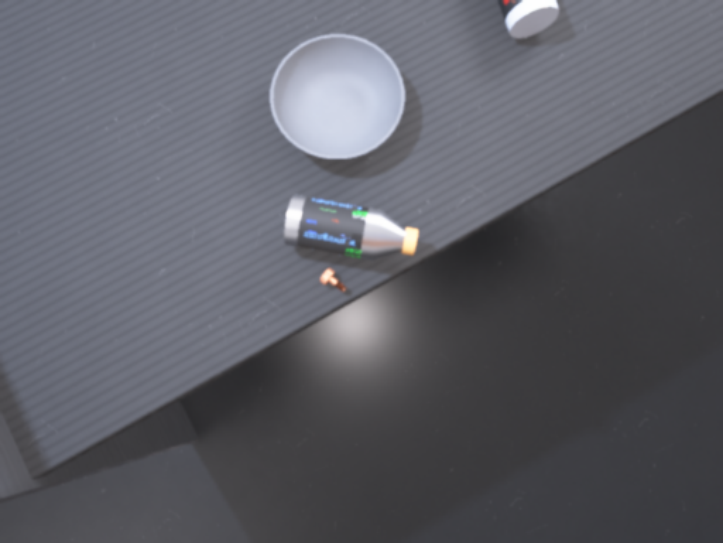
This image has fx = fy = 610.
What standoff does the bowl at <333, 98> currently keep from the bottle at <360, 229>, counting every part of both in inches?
approx. 1.9 inches
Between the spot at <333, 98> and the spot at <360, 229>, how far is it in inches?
approx. 7.7 inches
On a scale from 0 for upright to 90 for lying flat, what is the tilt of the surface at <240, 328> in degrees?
approx. 90°
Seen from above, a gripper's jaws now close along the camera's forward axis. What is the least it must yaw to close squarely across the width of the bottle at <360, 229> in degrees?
approx. 11°
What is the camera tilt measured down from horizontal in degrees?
approx. 79°
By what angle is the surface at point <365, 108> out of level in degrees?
approx. 2°
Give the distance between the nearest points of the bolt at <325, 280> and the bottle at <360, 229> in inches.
approx. 0.7 inches
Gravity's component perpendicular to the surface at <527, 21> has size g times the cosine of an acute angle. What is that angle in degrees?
approx. 89°
